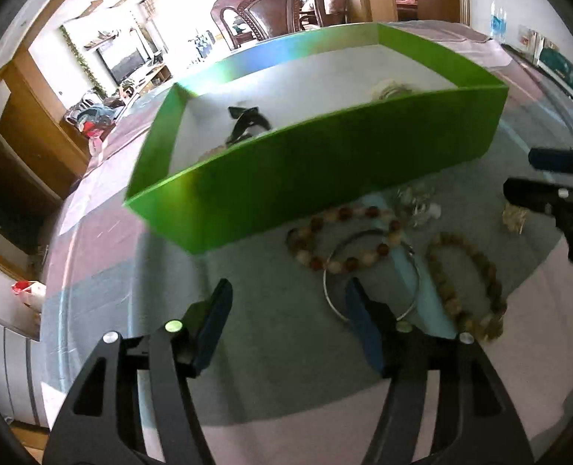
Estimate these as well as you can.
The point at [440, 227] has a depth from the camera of 12.8 cm.
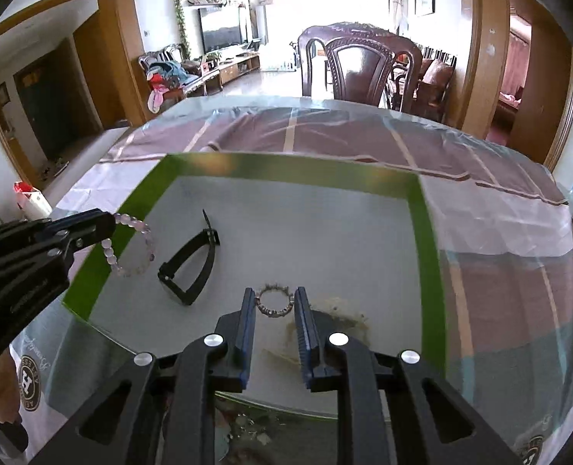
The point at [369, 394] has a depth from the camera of 5.0 cm.
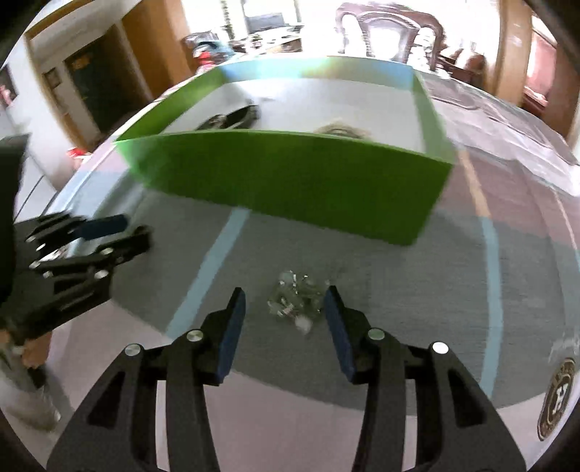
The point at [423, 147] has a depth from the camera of 13.8 cm.
